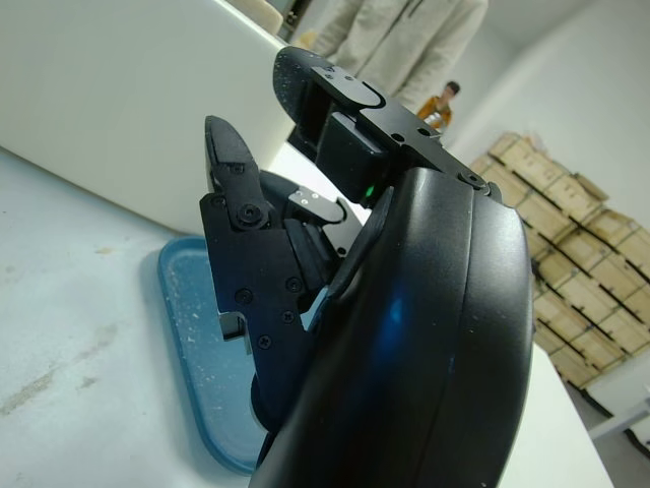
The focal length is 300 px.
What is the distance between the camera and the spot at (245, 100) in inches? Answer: about 8.7 inches
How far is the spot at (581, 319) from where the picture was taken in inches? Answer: about 112.5 inches
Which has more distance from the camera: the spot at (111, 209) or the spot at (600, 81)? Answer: the spot at (600, 81)
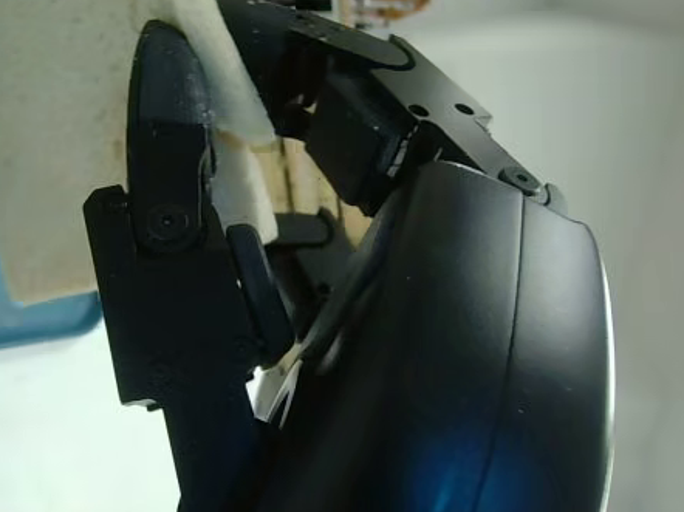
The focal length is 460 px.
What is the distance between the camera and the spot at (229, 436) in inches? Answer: about 2.7 inches
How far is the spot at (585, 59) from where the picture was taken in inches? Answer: about 131.5 inches
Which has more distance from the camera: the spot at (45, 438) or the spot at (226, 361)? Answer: the spot at (45, 438)
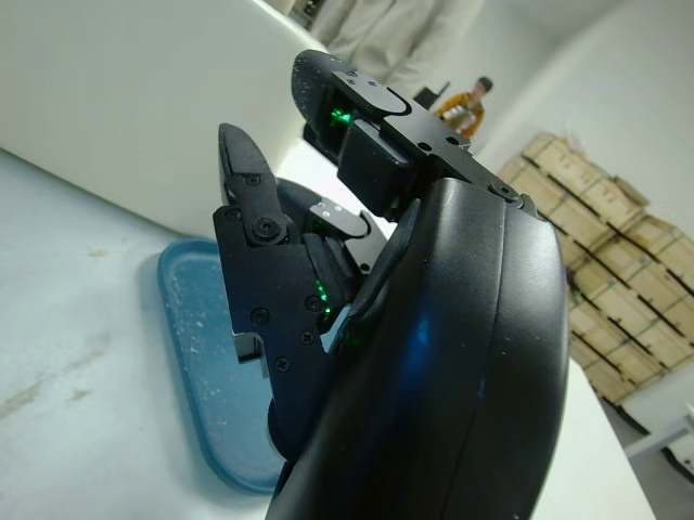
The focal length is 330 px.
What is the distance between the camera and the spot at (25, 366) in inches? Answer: about 6.0 inches
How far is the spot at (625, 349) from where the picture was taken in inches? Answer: about 112.5 inches
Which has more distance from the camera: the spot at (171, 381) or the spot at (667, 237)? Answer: the spot at (667, 237)
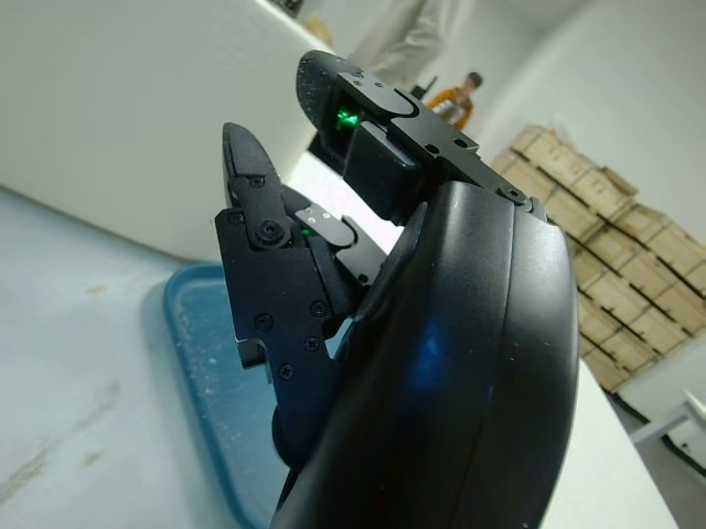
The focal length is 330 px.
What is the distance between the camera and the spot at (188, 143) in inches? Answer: about 8.1 inches
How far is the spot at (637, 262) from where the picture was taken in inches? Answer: about 110.7 inches
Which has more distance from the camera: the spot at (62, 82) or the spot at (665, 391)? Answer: the spot at (665, 391)
